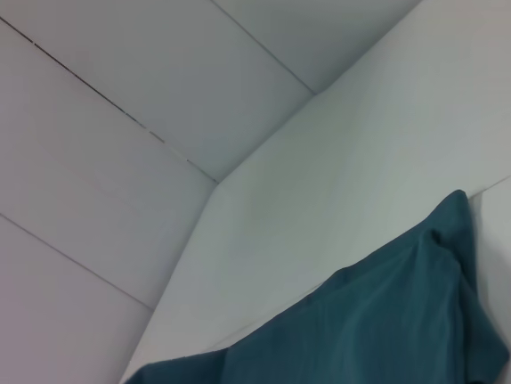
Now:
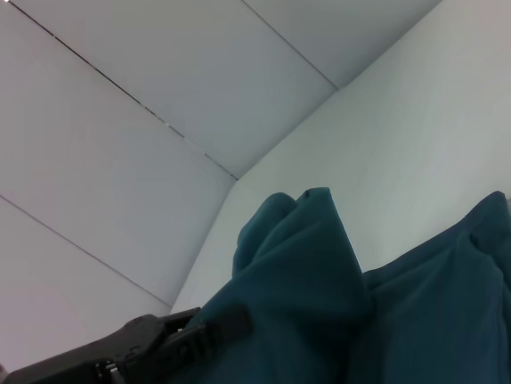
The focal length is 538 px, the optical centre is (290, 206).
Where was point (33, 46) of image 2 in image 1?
[13, 53]
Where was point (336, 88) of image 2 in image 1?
[314, 93]
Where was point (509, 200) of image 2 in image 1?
[470, 198]
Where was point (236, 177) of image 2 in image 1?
[217, 182]
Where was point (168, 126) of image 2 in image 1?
[149, 131]
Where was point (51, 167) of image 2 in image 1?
[31, 172]
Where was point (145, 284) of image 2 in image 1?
[126, 288]
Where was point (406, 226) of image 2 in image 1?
[376, 225]
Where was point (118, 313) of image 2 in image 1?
[99, 317]
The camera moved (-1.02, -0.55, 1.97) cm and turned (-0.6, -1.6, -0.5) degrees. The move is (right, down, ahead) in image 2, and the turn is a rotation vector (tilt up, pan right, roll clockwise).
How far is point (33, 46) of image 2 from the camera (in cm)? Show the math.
Same point in image 1: (13, 53)
Lens distortion: small
With the camera's turn undone = (13, 53) rotated by (0.6, 1.6, 0.5) degrees = (32, 47)
Disparity in x = 32 − 33 = -1 px, too small to triangulate
Estimated depth ≈ 116.2 cm
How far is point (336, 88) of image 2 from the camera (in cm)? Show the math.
Same point in image 1: (314, 93)
Lens distortion: small
With the camera's turn undone = (314, 93) rotated by (0.6, 1.6, 0.5) degrees = (330, 87)
Disparity in x = 330 − 336 = -6 px, too small to triangulate
Estimated depth ≈ 108.9 cm
